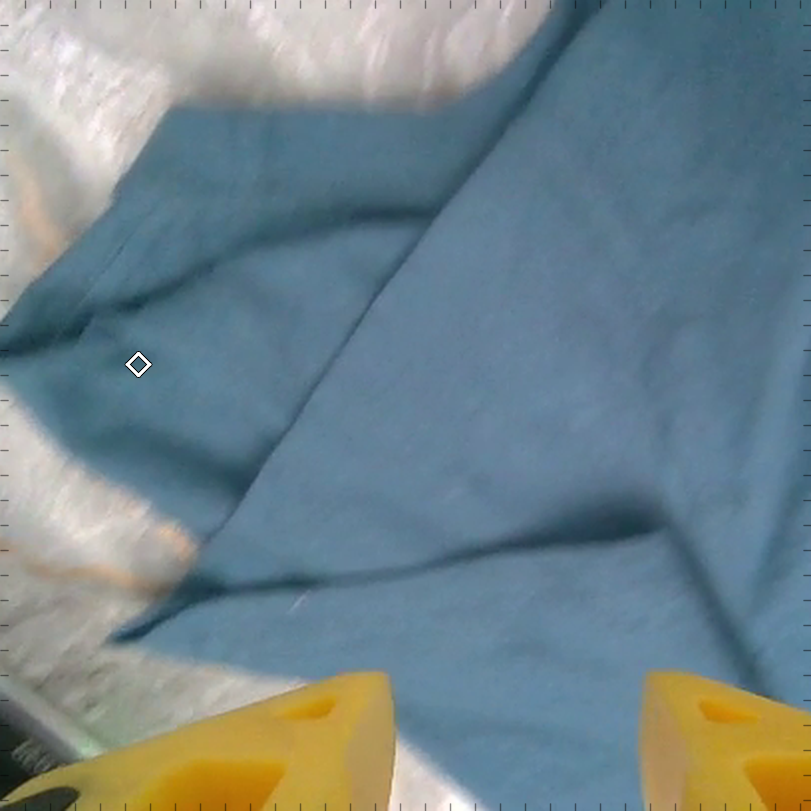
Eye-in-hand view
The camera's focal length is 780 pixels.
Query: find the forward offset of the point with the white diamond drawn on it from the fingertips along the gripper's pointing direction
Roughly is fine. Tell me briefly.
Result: About 11 centimeters, forward only.
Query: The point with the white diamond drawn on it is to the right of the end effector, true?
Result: nope
